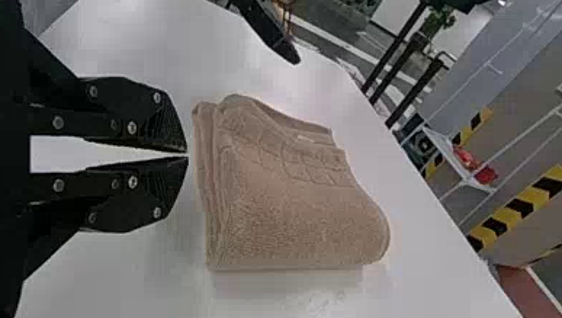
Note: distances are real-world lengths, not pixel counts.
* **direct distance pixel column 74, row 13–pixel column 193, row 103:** 21 cm
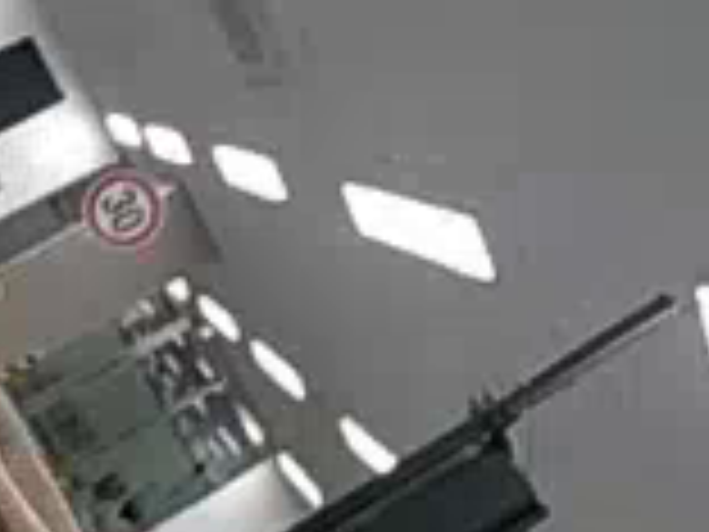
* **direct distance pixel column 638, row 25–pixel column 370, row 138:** 201 cm
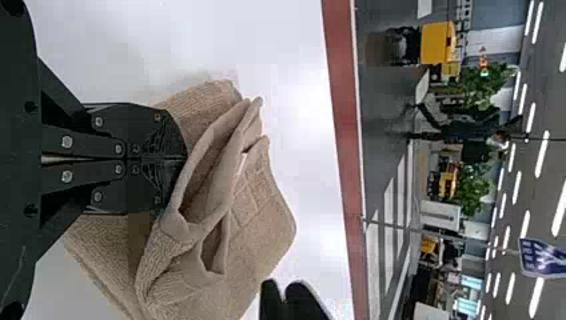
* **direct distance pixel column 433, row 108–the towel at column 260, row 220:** 870 cm
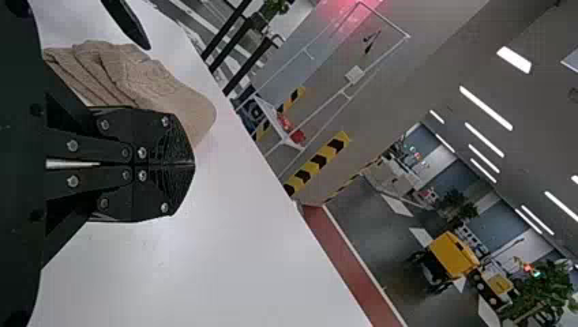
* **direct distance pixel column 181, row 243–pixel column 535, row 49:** 404 cm
